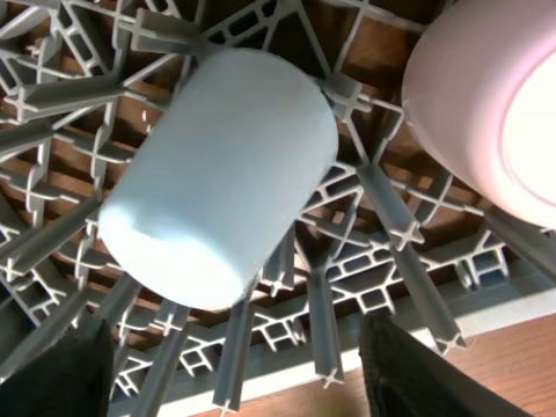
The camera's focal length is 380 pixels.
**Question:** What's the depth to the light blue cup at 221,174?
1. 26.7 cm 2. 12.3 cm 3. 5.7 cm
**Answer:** 2. 12.3 cm

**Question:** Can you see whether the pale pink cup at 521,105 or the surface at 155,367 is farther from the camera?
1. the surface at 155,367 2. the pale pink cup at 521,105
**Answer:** 1. the surface at 155,367

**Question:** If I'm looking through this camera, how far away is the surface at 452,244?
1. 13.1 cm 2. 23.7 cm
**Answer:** 2. 23.7 cm

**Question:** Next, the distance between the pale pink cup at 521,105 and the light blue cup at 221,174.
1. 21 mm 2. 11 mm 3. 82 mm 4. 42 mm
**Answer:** 3. 82 mm

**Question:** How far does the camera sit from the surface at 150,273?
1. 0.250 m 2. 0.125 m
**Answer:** 2. 0.125 m

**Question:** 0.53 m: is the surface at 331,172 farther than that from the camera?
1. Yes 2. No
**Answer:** 2. No

